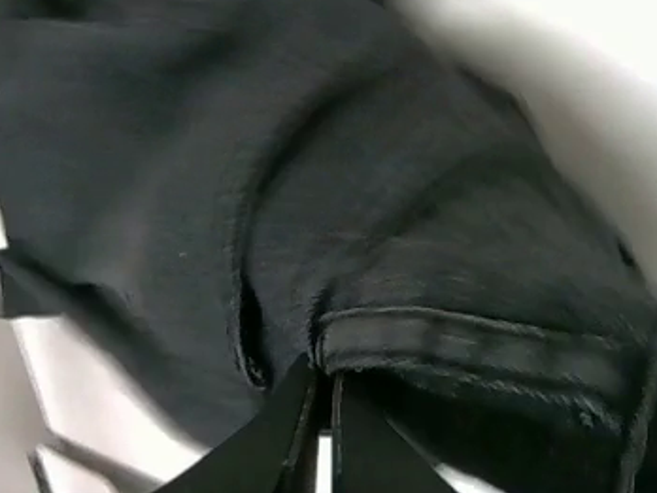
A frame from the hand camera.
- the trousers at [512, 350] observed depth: 13.9 cm
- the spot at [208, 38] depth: 29.5 cm
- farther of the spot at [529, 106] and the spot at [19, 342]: the spot at [19, 342]
